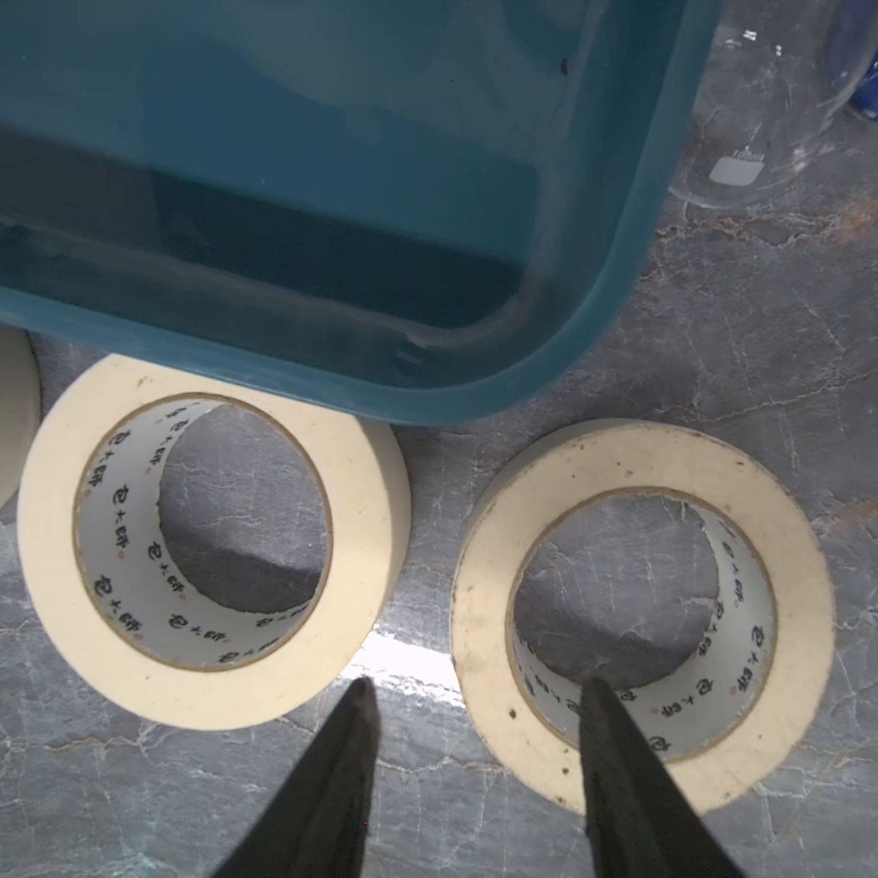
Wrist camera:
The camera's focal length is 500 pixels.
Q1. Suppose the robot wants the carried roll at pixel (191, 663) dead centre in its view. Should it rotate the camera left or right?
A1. Left

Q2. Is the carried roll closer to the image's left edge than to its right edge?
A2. Yes

